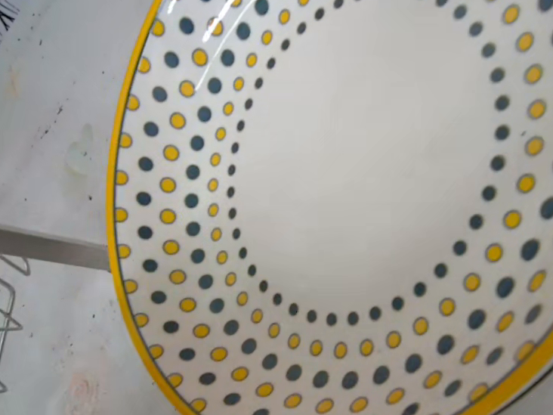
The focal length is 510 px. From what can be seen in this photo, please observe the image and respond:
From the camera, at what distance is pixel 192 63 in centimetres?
25.1

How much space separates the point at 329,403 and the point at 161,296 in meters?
0.090

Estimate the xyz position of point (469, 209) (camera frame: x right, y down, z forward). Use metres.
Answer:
(0.067, 0.001, 0.170)

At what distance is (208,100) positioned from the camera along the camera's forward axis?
0.250 metres

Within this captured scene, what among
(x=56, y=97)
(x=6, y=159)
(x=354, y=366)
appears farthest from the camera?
(x=6, y=159)

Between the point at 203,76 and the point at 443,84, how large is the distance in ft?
0.367

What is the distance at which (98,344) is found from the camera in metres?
0.340

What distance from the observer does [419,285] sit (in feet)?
0.566

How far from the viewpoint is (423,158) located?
0.616 feet

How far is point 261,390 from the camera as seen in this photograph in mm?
183

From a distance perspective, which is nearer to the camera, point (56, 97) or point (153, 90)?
point (153, 90)

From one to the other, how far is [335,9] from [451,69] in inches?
2.34

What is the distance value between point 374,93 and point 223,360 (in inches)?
4.51

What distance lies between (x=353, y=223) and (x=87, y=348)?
229 mm

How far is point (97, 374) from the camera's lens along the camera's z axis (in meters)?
0.335

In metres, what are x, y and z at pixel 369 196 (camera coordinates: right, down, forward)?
(0.037, -0.003, 0.200)

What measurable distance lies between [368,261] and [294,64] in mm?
89

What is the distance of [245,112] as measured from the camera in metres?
0.242

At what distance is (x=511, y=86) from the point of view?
0.542ft

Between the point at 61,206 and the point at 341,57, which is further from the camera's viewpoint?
the point at 61,206

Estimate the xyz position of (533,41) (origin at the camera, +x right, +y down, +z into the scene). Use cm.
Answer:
(8.0, -4.7, 15.8)

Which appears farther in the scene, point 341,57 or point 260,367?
point 341,57

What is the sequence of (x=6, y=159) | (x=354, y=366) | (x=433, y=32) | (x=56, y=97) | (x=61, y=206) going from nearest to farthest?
(x=354, y=366) < (x=433, y=32) < (x=61, y=206) < (x=56, y=97) < (x=6, y=159)
